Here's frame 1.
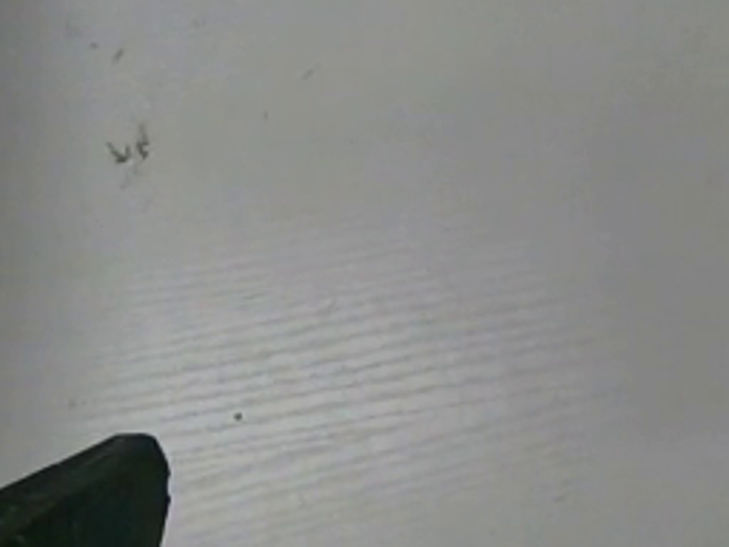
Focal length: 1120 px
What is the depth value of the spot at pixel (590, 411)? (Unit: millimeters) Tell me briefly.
Around 337 mm.

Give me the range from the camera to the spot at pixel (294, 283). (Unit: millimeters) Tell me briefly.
Its depth is about 364 mm.

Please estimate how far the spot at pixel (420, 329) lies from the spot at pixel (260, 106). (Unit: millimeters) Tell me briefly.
95 mm

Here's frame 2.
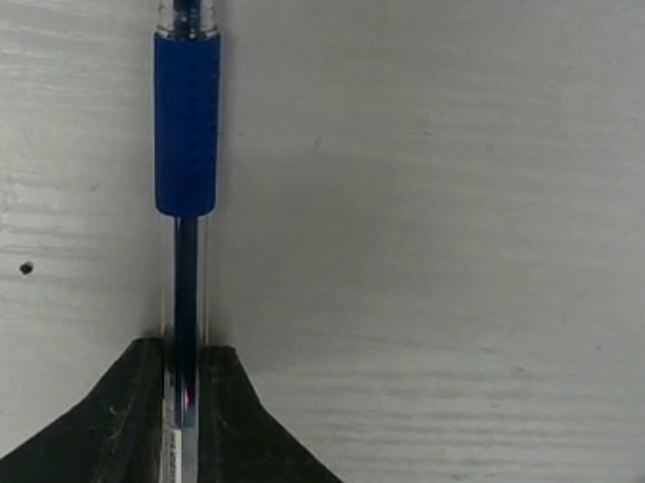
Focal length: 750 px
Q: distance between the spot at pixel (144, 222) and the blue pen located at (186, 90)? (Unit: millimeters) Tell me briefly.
Somewhere around 27 mm.

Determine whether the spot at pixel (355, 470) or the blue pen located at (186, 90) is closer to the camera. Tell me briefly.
Closer: the blue pen located at (186, 90)

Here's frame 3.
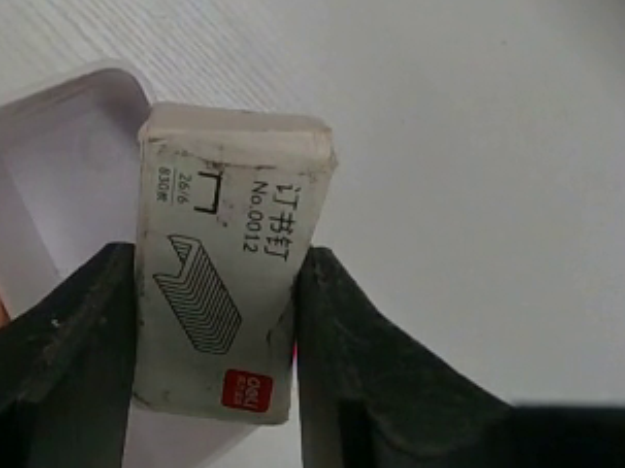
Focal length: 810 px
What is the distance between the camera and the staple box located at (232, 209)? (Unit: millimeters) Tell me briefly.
The depth is 122 mm.

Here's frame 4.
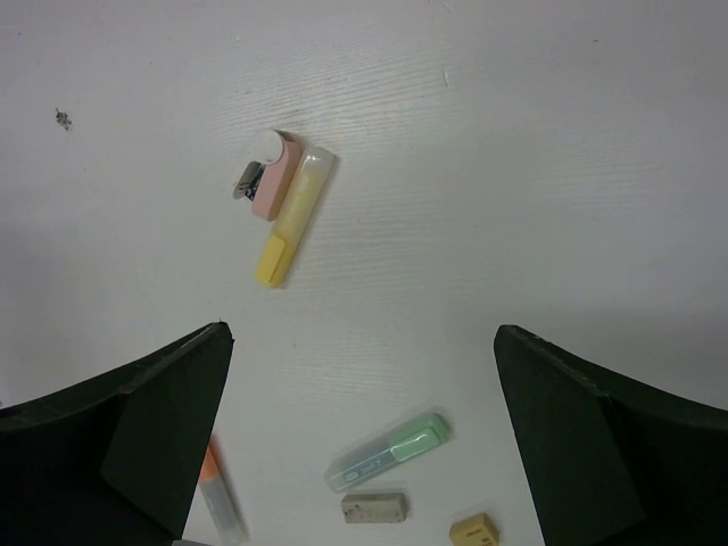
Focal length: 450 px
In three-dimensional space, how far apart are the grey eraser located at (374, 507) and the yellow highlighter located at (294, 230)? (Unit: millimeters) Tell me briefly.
Roughly 237 mm in a straight line.

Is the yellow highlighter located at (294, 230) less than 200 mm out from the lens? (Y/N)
N

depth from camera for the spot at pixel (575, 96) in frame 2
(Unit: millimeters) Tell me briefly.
Roughly 129 mm from the viewpoint.

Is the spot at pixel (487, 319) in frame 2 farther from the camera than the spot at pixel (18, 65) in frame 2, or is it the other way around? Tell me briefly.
I think the spot at pixel (487, 319) in frame 2.

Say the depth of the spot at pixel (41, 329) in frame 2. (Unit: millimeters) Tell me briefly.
138 mm.

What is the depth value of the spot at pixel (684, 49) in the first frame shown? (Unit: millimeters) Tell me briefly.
369 mm or so.

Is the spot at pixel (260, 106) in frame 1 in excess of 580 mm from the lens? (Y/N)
N

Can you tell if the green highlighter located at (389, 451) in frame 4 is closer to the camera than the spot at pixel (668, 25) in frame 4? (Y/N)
N

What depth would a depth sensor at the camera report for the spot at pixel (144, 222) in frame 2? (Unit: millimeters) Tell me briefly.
130 mm from the camera.

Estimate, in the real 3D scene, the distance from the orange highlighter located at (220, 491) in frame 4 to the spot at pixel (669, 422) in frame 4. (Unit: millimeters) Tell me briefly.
Close to 442 mm.

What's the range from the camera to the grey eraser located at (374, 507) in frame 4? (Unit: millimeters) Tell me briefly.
It's about 369 mm away.

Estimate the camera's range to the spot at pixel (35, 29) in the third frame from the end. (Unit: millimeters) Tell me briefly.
113 mm or so.

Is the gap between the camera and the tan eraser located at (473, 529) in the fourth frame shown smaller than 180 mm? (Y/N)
N

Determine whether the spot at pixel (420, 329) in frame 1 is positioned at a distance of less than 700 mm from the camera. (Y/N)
Y

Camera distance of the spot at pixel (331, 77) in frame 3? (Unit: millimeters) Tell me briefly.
Depth: 270 mm.

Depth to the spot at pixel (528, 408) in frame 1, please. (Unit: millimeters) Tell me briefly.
About 340 mm.

